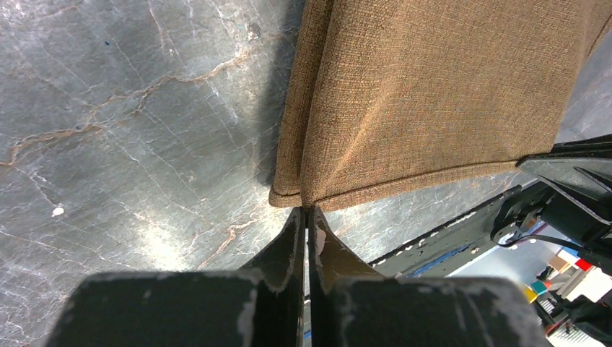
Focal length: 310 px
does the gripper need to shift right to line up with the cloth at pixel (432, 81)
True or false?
true
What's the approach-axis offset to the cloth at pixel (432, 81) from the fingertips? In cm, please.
7.2
